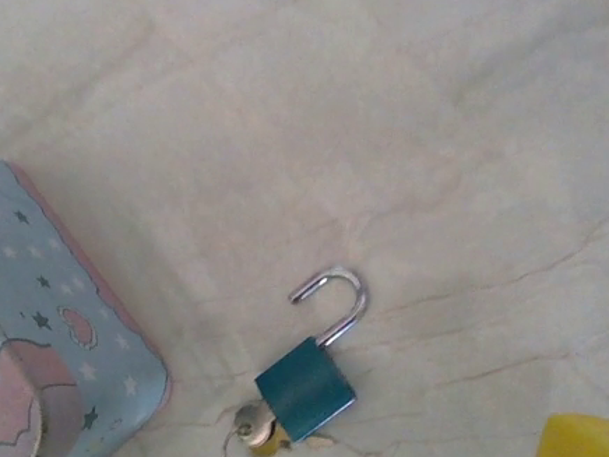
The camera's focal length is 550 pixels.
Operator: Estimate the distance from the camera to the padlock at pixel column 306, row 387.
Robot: It's 0.174 meters away.
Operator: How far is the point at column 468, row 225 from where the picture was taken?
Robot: Around 0.181 meters.
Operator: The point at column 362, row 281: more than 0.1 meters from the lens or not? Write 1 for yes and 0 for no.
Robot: 1
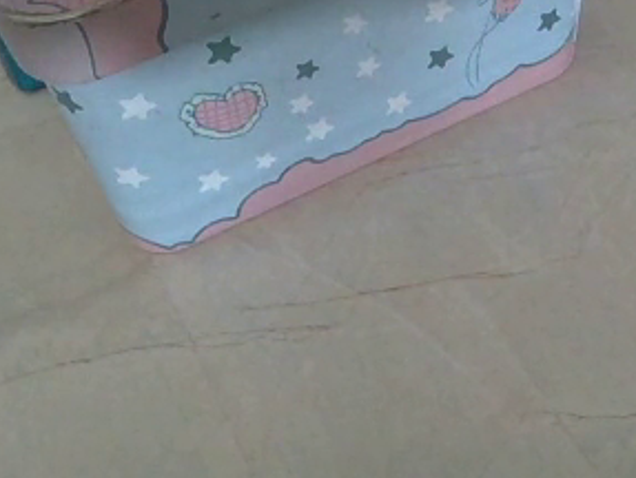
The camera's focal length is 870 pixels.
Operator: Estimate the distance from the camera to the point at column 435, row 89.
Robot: It's 0.201 meters away.
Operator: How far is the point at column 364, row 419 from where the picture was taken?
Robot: Around 0.176 meters.
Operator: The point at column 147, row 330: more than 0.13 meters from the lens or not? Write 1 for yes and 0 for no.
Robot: 1
